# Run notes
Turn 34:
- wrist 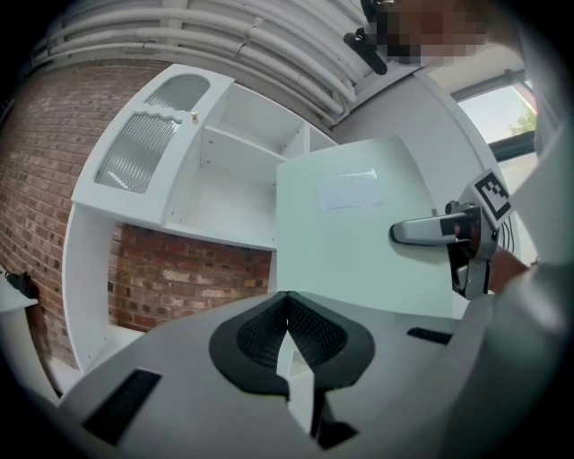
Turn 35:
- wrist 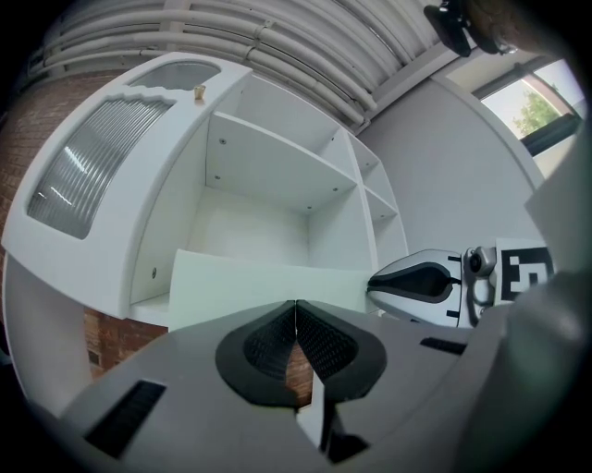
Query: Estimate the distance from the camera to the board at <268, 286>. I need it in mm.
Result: 115 mm
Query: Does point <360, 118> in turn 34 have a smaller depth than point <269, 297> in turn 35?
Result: no
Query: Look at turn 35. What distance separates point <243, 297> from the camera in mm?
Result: 106 mm
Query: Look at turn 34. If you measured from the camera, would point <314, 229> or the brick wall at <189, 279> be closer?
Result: point <314, 229>
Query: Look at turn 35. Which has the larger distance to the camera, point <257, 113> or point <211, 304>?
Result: point <257, 113>
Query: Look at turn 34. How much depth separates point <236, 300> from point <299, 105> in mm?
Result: 489 mm
